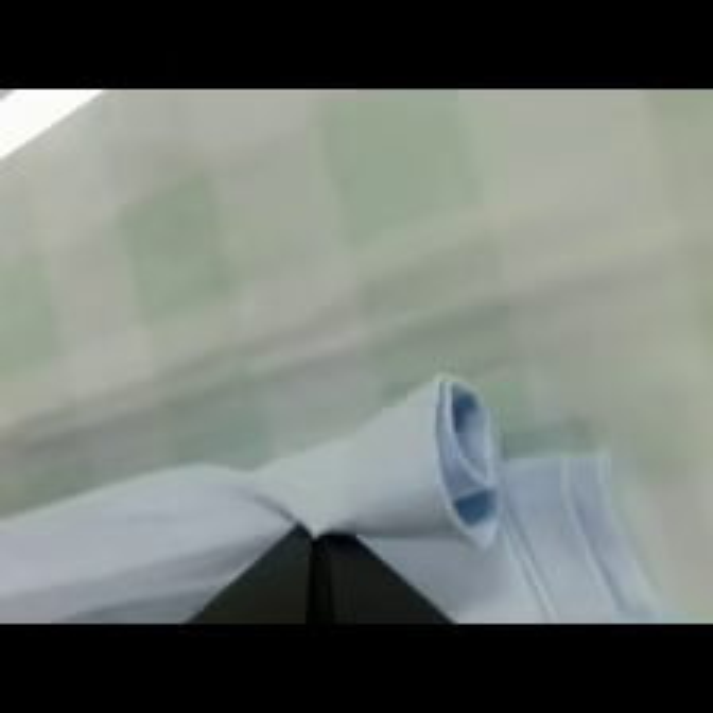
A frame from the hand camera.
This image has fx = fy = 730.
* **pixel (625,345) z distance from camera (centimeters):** 16.1
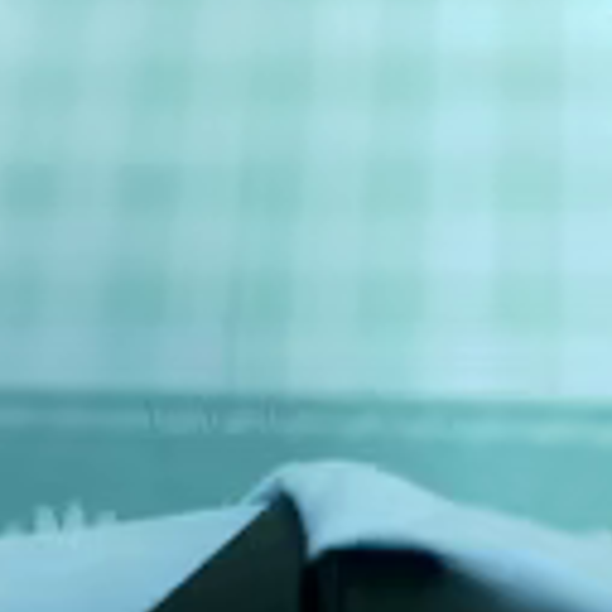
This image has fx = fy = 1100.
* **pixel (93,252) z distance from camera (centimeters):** 69.8
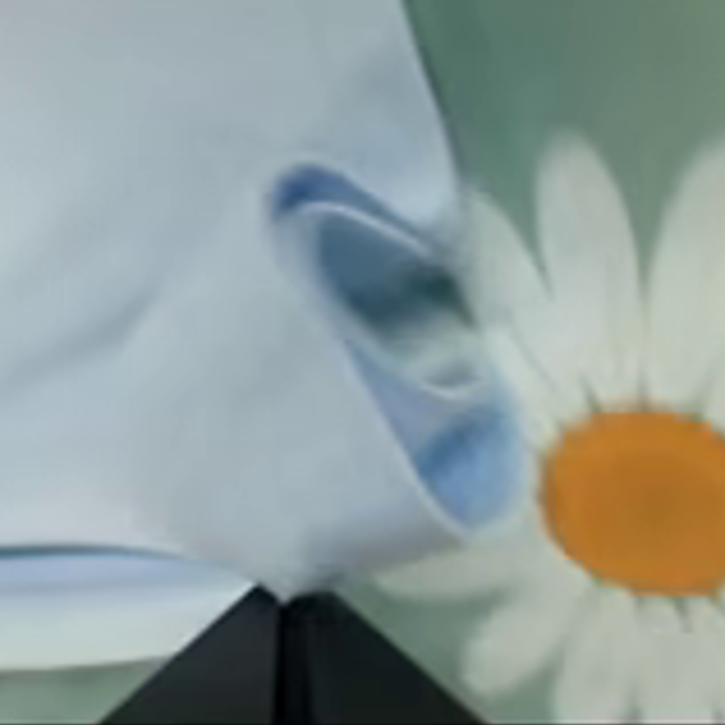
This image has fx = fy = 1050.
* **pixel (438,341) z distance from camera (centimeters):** 18.9
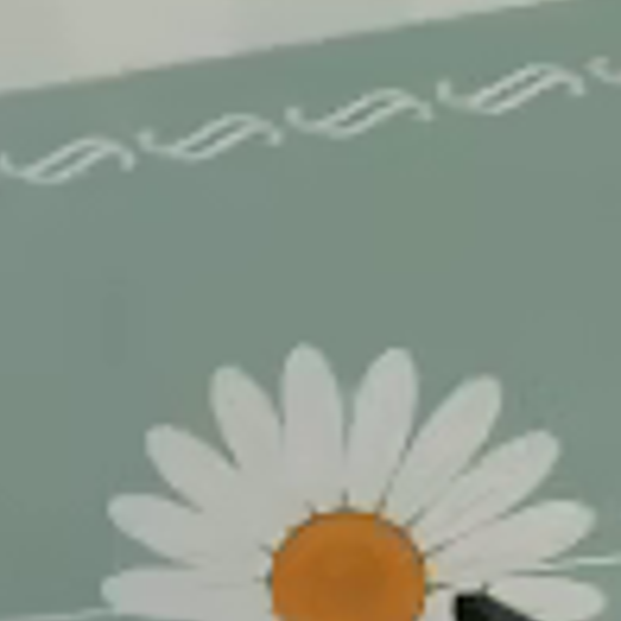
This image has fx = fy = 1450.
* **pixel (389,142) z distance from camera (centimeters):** 35.1
